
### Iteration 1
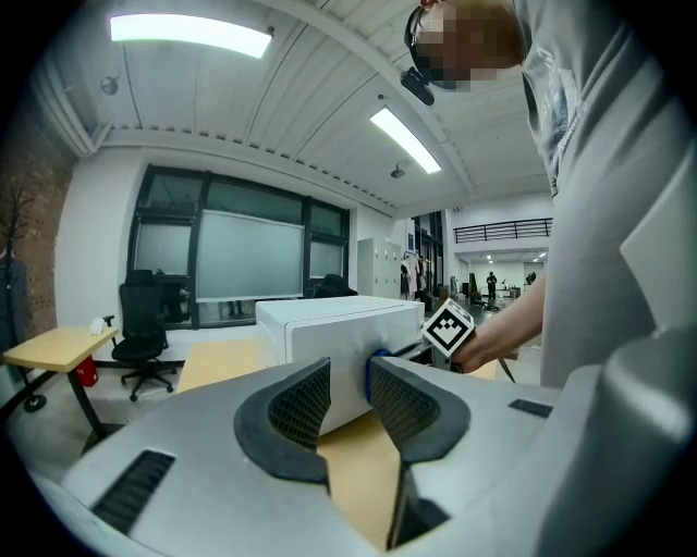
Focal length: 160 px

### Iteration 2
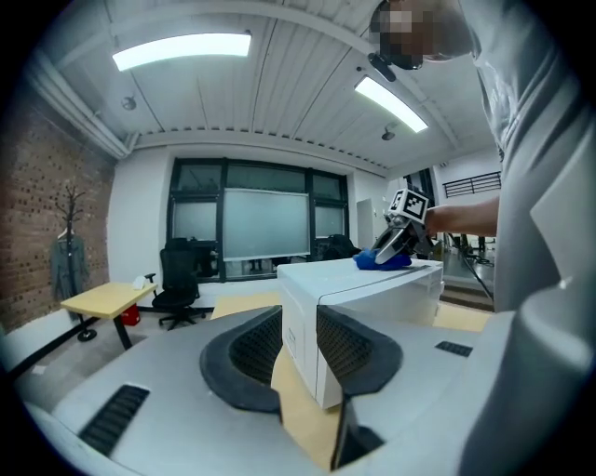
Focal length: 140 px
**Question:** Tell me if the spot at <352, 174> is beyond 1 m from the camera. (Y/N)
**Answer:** Y.

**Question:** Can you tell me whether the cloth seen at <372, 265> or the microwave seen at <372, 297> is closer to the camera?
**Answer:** The microwave.

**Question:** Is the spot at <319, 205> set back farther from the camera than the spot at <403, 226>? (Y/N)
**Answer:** Y.

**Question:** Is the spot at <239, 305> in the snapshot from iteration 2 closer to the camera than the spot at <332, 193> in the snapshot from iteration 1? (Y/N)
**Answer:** Y.

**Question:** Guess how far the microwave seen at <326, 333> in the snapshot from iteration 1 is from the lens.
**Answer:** Roughly 0.27 m.

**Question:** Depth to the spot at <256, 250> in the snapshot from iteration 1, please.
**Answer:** Roughly 2.34 m.

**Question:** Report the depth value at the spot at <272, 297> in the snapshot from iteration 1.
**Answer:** Roughly 2.52 m.

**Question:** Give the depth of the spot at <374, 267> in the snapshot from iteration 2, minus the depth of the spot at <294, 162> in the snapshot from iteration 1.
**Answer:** -1.92 m.

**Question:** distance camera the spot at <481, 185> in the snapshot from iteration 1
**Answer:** Roughly 2.45 m.

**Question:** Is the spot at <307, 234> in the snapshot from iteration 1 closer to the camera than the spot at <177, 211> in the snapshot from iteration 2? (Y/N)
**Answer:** N.

